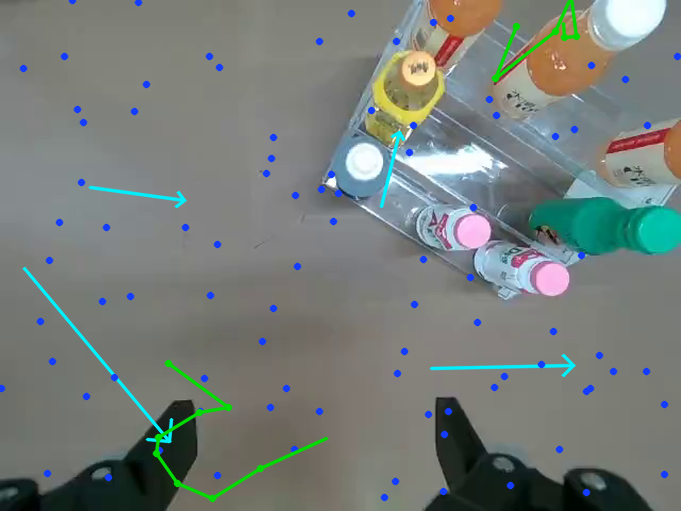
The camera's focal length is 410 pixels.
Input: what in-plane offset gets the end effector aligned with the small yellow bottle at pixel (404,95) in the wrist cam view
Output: You'd go 6.4cm right and 17.3cm up.
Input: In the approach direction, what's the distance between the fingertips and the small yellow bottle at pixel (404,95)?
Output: 23.2cm along the approach axis.
